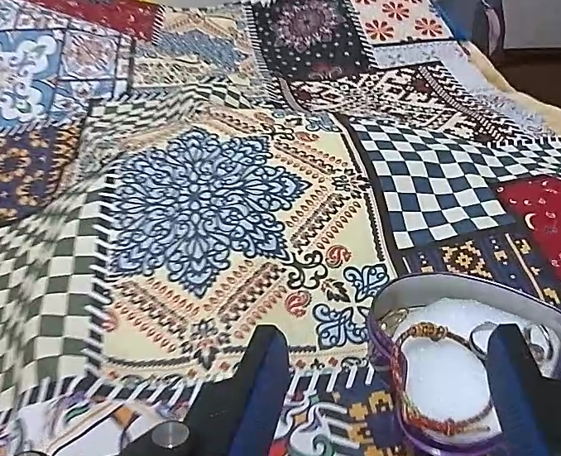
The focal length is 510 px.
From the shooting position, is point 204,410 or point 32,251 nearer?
point 204,410

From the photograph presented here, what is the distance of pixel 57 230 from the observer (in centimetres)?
30.7

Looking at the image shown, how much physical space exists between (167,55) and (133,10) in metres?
0.216

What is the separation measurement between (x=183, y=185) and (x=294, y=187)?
0.072 meters

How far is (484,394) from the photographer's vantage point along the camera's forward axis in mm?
208

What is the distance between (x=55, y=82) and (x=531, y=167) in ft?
1.557

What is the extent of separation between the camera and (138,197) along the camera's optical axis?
31.9cm

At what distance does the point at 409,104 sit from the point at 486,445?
43.8cm

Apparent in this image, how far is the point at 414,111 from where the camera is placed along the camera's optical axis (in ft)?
1.752

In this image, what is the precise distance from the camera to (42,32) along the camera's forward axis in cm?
50.0

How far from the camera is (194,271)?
0.283 meters

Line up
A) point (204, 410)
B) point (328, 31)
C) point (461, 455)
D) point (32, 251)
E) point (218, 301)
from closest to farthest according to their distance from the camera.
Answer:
1. point (204, 410)
2. point (461, 455)
3. point (218, 301)
4. point (32, 251)
5. point (328, 31)

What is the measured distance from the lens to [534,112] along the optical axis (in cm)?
52.2

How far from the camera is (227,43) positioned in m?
0.666

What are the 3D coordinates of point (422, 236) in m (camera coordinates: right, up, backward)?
(0.089, -0.005, -0.312)

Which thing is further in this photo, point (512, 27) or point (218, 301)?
point (512, 27)

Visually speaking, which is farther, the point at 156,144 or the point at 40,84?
the point at 40,84

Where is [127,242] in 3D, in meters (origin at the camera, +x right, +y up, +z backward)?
(-0.092, -0.009, -0.297)

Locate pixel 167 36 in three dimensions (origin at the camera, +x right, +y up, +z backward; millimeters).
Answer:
(-160, 251, -640)

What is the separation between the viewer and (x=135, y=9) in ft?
2.242

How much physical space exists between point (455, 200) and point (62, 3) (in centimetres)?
55.4

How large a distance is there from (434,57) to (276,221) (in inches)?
16.97

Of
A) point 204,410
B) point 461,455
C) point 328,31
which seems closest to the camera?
point 204,410
